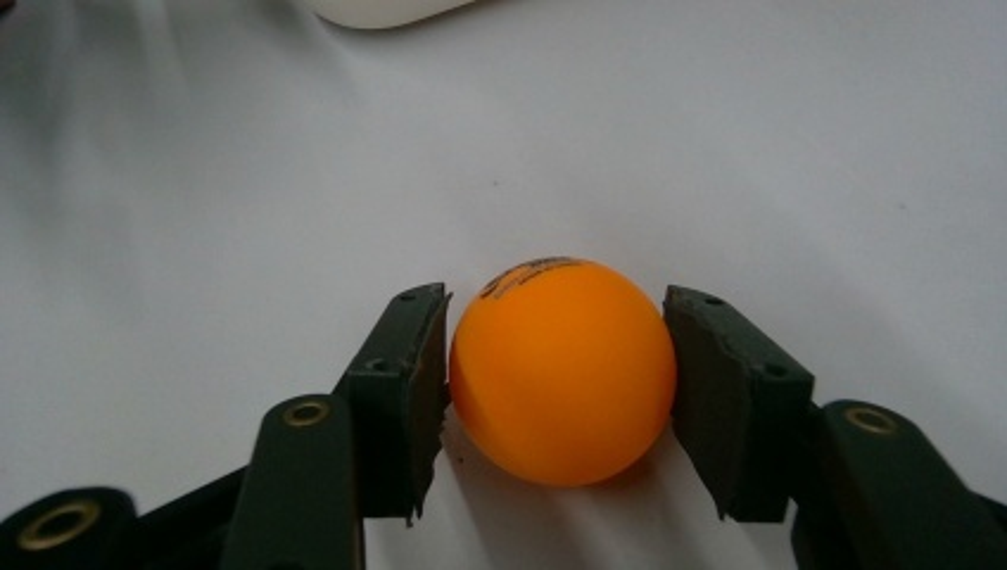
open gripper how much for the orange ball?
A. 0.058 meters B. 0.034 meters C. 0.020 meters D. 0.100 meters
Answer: B
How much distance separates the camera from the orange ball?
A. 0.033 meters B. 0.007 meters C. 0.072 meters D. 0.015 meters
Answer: C
